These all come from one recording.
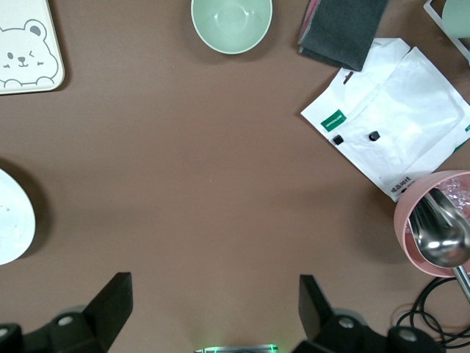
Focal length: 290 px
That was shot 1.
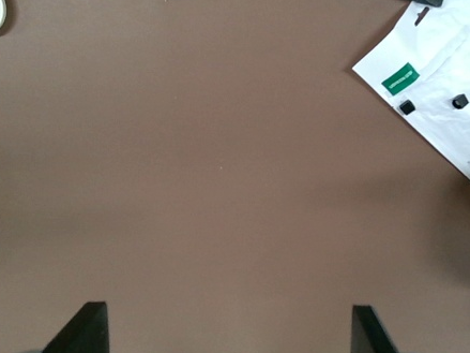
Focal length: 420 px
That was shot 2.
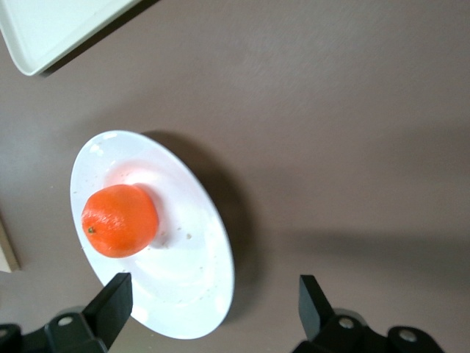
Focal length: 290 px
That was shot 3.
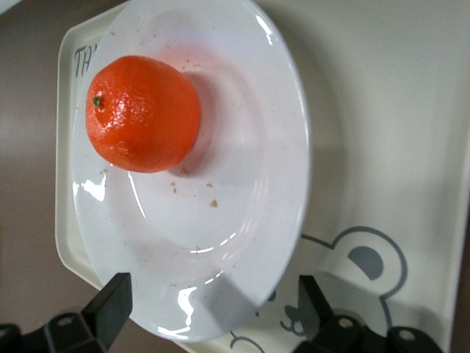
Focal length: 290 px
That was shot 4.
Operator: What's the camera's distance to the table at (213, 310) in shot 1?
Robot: roughly 63.2 centimetres
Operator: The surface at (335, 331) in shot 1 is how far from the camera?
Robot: roughly 9.9 centimetres
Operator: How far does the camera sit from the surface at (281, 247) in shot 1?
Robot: roughly 58.9 centimetres
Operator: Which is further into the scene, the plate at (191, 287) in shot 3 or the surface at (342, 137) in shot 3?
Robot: the plate at (191, 287) in shot 3
